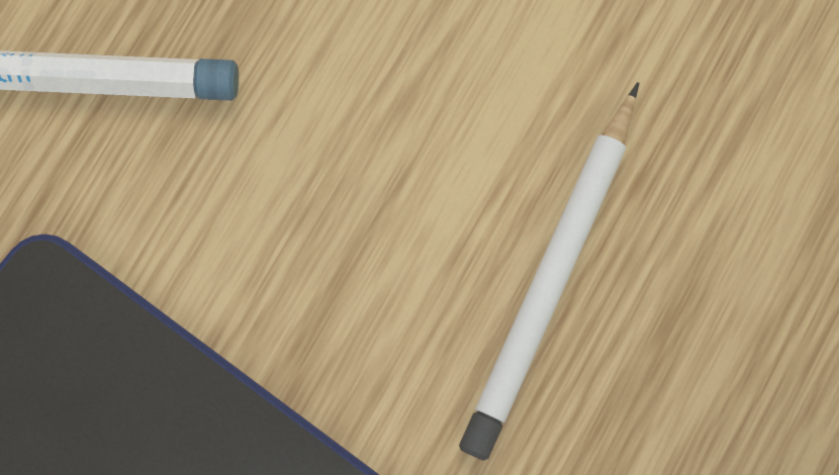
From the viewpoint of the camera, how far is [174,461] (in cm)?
31.9

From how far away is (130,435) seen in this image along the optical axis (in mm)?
321

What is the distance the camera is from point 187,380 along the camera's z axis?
12.72 inches

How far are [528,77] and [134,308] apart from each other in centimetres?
12.2

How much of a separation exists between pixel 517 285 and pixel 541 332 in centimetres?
1.6

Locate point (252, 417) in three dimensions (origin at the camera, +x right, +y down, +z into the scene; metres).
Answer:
(-0.042, 0.046, 0.321)

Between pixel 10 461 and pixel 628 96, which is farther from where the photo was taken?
pixel 628 96

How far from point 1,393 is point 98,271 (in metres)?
0.039

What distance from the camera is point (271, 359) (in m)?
0.332

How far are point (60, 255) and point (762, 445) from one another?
18.8 cm

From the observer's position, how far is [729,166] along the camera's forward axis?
0.342m

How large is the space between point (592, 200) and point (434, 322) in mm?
52

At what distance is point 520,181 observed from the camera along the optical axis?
341mm

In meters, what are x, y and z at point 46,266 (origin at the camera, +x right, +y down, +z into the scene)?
(-0.097, 0.008, 0.329)

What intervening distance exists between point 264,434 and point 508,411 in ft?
0.204

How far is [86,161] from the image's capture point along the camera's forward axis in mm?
343

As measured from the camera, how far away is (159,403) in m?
0.322

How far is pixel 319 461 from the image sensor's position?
1.047ft

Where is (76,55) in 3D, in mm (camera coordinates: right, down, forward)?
(-92, -49, 341)
